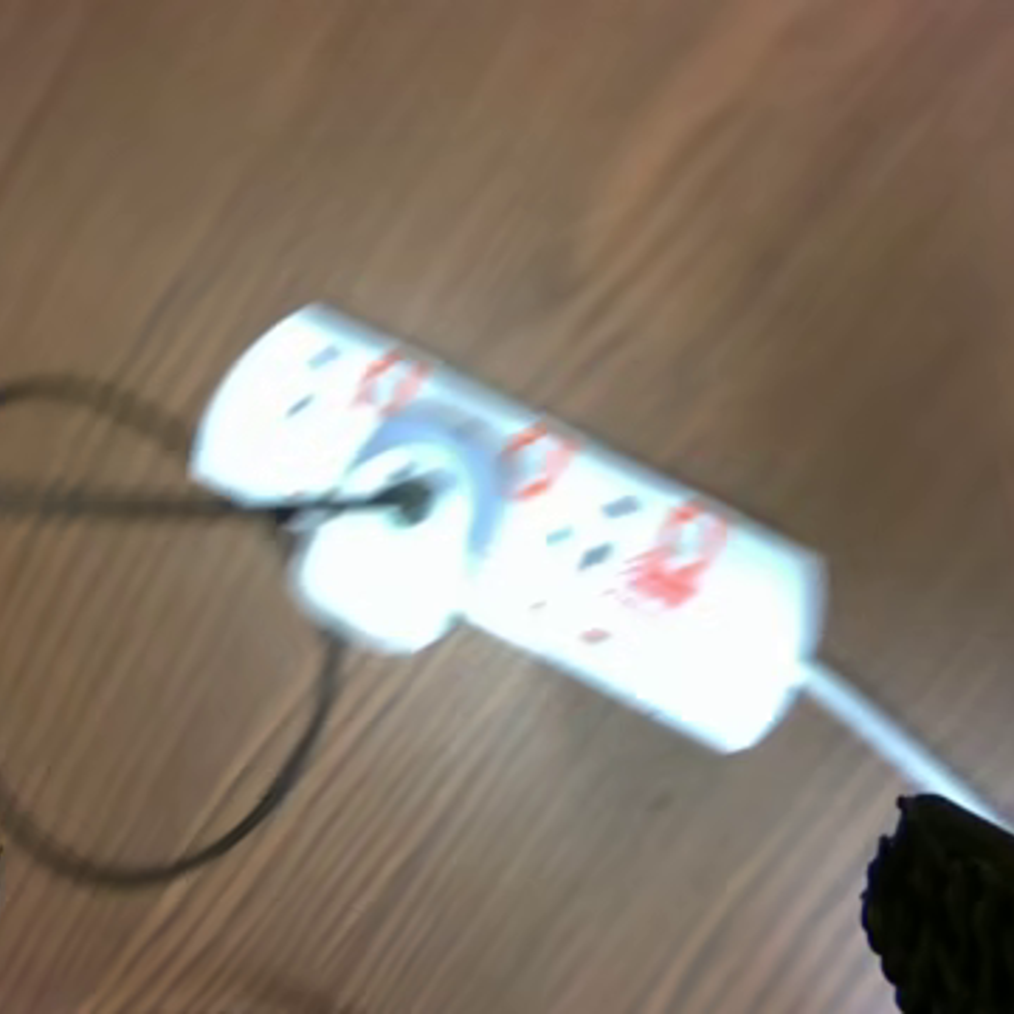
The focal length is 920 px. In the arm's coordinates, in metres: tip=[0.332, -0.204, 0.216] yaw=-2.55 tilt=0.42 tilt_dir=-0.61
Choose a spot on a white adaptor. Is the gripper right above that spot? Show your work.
White adaptor: pixel (564, 550)
Where the gripper would land: (551, 589)
Error right in the picture ≈ 0.004 m
Error up in the picture ≈ 0.012 m
Picture right, in the arm's axes = (cos(yaw), sin(yaw)) = (cos(-2.55), sin(-2.55)) = (-0.830, -0.558)
Picture up, in the arm's axes = (-sin(yaw), cos(yaw)) = (0.558, -0.830)
Move = error right · picture right + error up · picture up = 0.004 · (-0.830, -0.558) + 0.012 · (0.558, -0.830) = (0.003, -0.012) m
Target = tip + move = (0.332, -0.204) + (0.003, -0.012) = (0.335, -0.216) m
Distance to move = √(0.003² + (-0.012)²) = 0.012 m
Lined up (within 0.02 m)? 0.012 < 0.02, so yes
